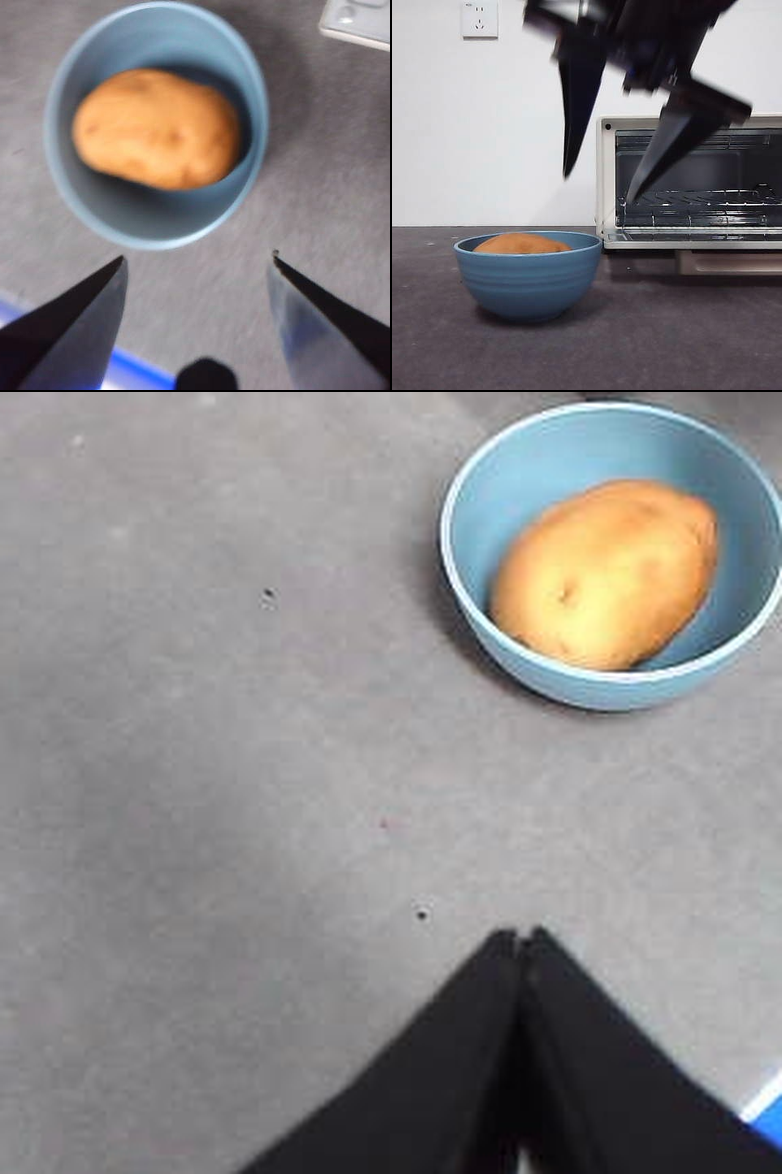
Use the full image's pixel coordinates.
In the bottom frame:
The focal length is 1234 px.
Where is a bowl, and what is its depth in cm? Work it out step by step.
Location: (614, 687)
Edge pixels: (470, 636), (756, 463)
Span in the image = sqrt((756 - 470)^2 + (636 - 463)^2) = 334 px
Real span: about 12.0 cm
Distance from the camera = focal length * real span / span in the image = 1234 * 12.0 / 334 = 44.3 cm
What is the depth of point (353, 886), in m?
0.420
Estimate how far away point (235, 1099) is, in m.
0.385
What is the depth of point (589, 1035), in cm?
10.3
